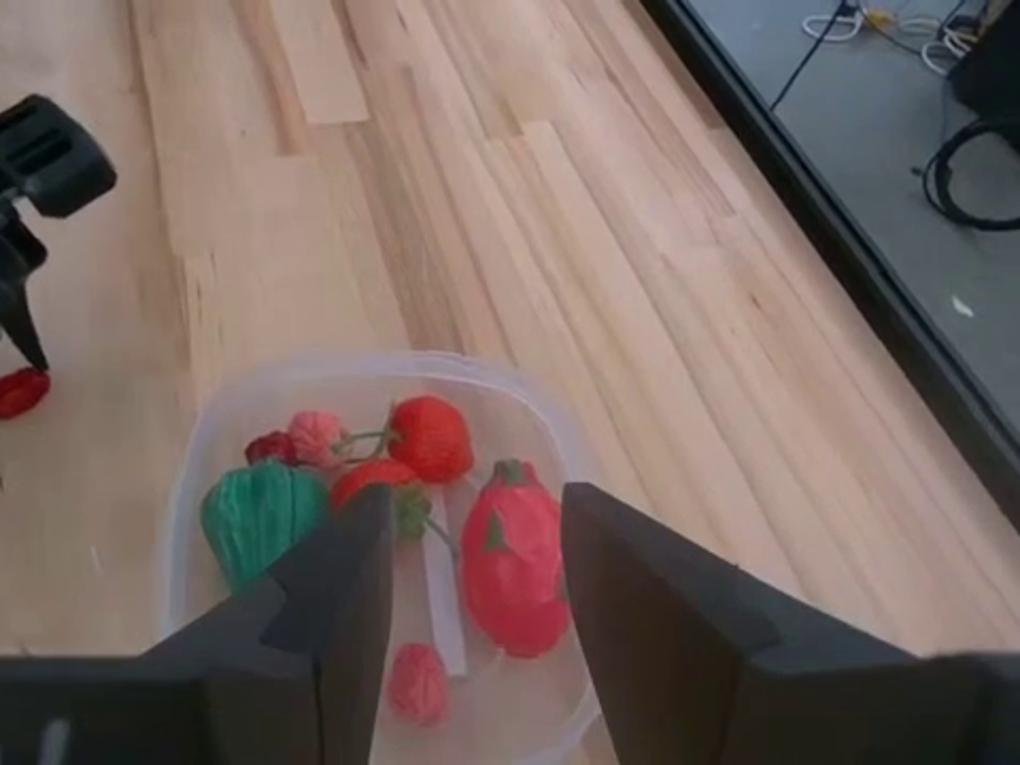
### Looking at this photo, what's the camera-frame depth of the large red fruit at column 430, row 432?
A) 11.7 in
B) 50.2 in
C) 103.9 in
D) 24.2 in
A

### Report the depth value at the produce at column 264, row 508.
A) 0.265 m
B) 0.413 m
A

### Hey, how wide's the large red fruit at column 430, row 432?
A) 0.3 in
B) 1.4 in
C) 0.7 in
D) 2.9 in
B

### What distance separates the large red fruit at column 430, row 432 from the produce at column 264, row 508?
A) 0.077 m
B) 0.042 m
A

